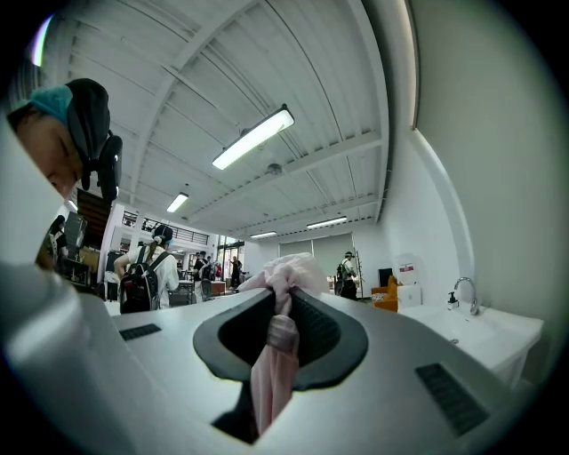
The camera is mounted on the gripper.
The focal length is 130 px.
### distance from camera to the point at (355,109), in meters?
Around 1.205 meters

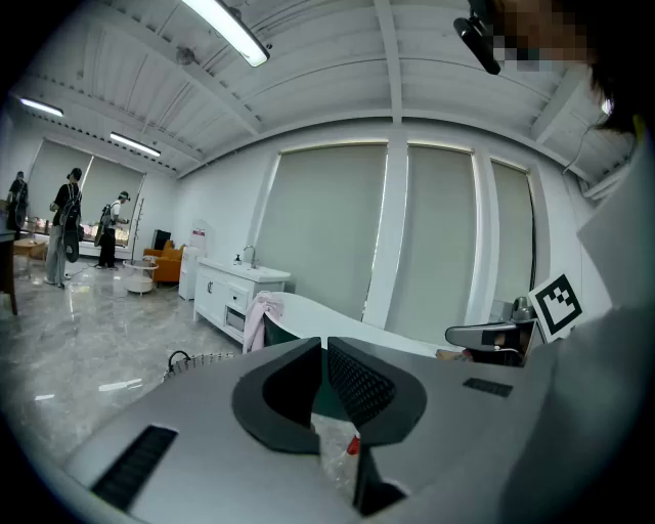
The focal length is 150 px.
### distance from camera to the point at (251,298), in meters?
Around 1.181 meters

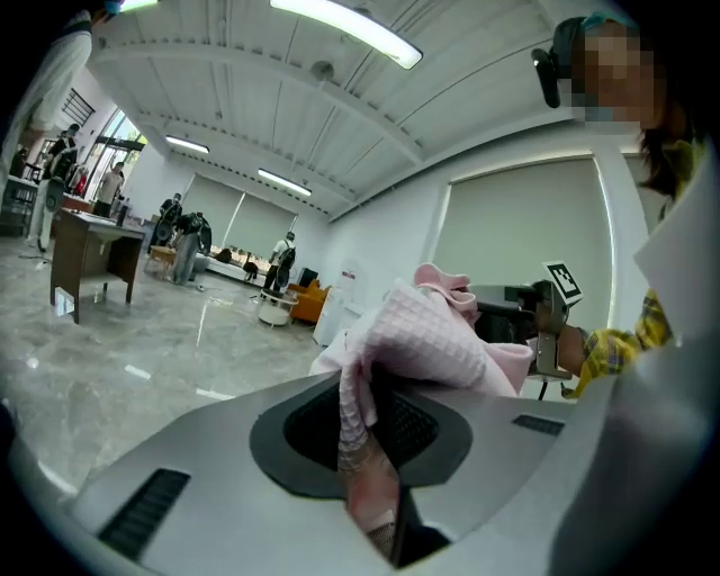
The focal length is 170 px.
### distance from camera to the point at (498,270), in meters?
Around 1.094 meters

